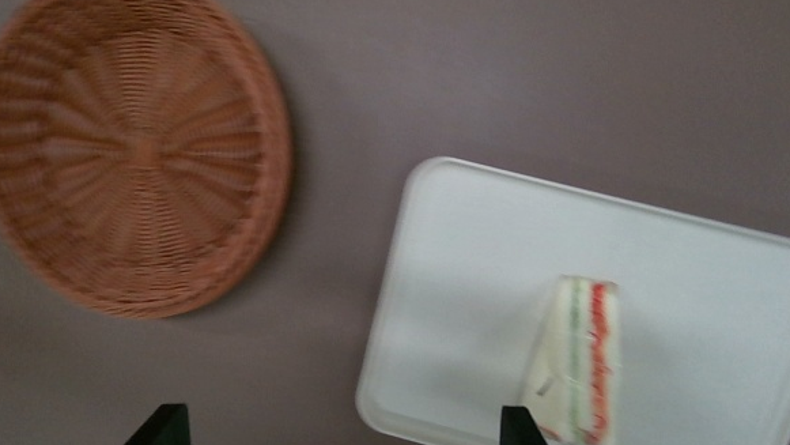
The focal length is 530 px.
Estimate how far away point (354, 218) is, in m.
0.487
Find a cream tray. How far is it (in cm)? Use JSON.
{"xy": [482, 249], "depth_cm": 47.6}
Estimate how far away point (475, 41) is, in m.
0.454
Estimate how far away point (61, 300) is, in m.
0.534
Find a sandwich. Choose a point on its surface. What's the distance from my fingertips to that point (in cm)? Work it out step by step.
Where the fingertips would meet: at (349, 411), depth ≈ 16.3 cm
Sandwich: at (581, 359), depth ≈ 45.6 cm
Forward = object depth - fingertip depth = 45.6 - 16.3 = 29.3 cm
Right of the fingertips ≈ 17.9 cm
Down from the fingertips ≈ 4.9 cm
Straight-line distance = √(forward² + right² + down²) = √(29.3² + 17.9² + 4.9²) = 34.7 cm
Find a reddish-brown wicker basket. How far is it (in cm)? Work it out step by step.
Location: (125, 140)
Edges: (3, 30), (261, 256)
Size in the image = √((261 - 3)² + (256 - 30)²) = 343 px
Physical size ≈ 28.9 cm
Distance = focal length × physical size / size in the image = 530 × 28.9 / 343 = 44.7 cm
